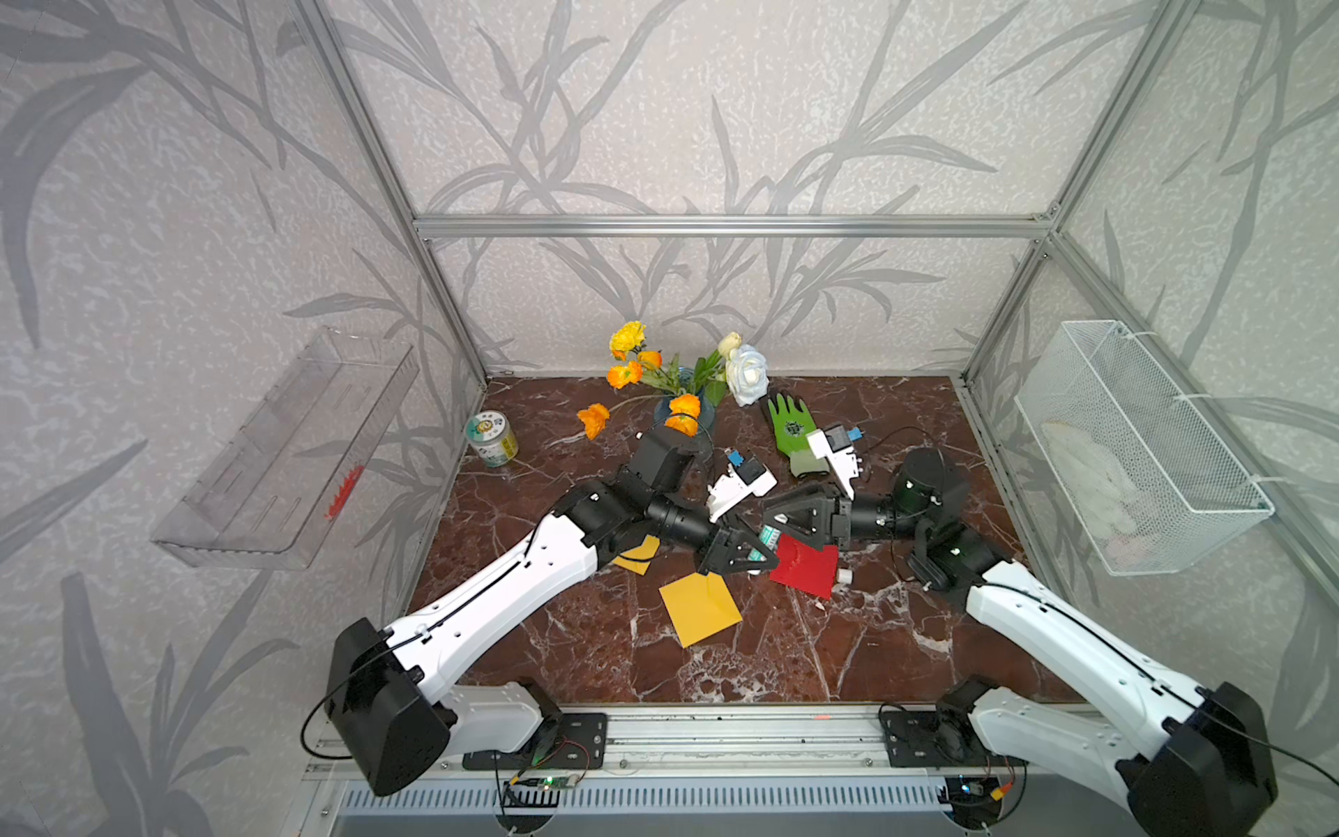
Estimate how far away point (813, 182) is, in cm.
92.9
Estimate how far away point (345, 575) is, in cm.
81.9
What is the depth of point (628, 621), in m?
0.870
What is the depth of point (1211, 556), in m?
0.678
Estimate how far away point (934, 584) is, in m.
0.563
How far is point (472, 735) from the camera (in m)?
0.534
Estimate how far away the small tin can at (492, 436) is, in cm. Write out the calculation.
Actual size: about 11.9 cm
Endpoints: (475, 412), (510, 461)
Apparent size = sqrt((510 - 475)^2 + (461 - 412)^2) = 60 px
Focal length: about 510 px
Distance from the camera = focal length * actual size / apparent size = 510 * 11.9 / 60 = 101.2 cm
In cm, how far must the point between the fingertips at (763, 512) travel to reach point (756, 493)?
4.9
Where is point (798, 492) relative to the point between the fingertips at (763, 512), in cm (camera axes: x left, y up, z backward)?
-4.8, 2.3, -1.9
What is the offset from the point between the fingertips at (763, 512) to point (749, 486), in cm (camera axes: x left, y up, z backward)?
2.1, 3.8, 4.3
